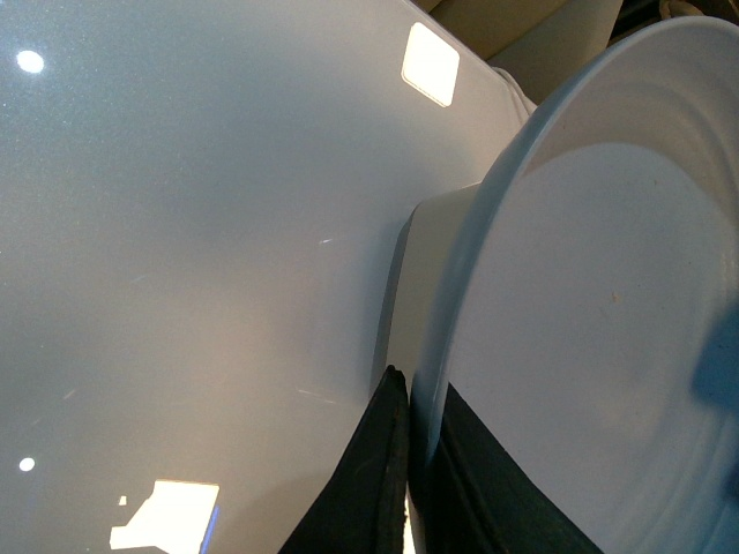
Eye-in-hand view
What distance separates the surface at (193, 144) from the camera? roughly 39.0 cm
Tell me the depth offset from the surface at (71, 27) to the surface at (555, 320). roughly -21.2 cm
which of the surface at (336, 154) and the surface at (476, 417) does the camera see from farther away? the surface at (336, 154)
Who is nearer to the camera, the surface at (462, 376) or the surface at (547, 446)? the surface at (462, 376)
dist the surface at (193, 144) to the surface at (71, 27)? roughly 11.7 cm
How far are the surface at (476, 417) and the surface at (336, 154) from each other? roughly 42.6 cm
